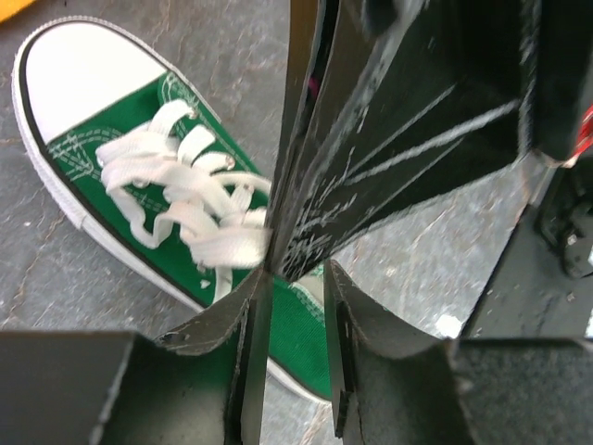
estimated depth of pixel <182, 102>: 18.0cm
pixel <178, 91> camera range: 18.7cm
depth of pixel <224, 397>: 5.9cm
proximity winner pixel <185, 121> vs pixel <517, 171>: Pixel <185, 121>
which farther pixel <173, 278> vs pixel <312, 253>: Pixel <173, 278>
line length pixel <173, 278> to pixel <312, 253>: 9.7cm
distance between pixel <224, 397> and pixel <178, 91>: 16.9cm
